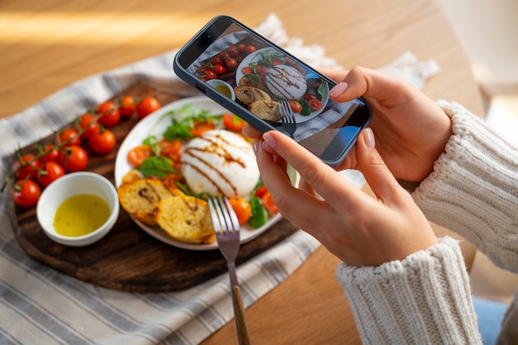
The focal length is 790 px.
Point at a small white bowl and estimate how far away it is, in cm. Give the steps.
Pixel: (69, 191)
Opposite edges: (38, 220), (116, 189)
Span in pixels = sqrt((116 - 38)^2 + (220 - 189)^2) = 84 px
Physical span ≈ 8.7 cm
Depth = focal length * physical span / span in pixels = 790 * 8.7 / 84 = 81.8 cm
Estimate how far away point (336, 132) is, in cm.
68.4
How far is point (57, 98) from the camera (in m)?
0.904
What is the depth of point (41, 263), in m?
0.810
